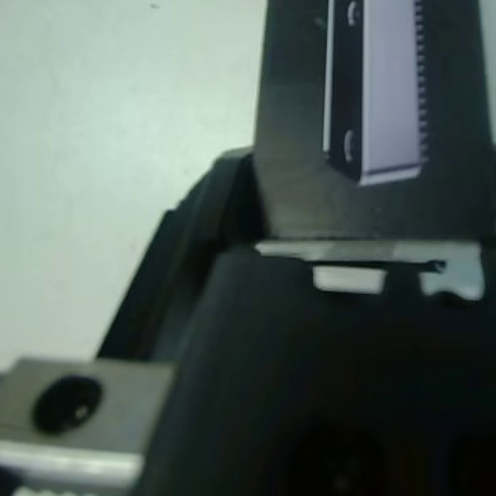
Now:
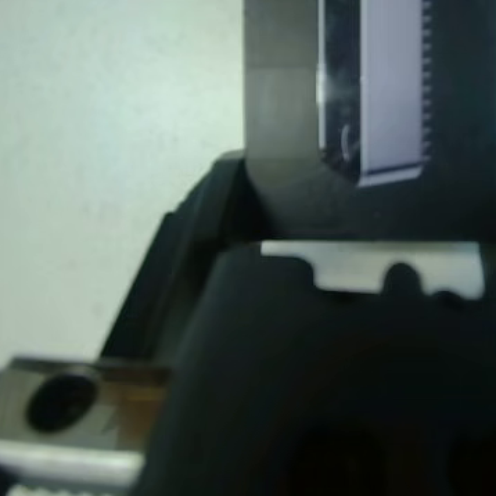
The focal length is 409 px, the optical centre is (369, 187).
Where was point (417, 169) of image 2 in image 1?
moved
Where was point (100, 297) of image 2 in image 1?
hidden
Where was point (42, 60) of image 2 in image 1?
[121, 151]
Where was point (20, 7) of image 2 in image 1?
[108, 112]
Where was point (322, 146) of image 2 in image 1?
moved
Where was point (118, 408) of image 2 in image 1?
on the gripper
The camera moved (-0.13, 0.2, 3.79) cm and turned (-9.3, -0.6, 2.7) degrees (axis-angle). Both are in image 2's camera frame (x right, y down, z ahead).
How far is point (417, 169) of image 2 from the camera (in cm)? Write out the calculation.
Same point in image 1: it moved, so can't triangulate
Estimated depth ~ 9.2 cm
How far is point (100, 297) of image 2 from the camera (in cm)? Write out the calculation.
Same point in image 1: hidden, so can't triangulate
Estimated depth ~ 11.5 cm
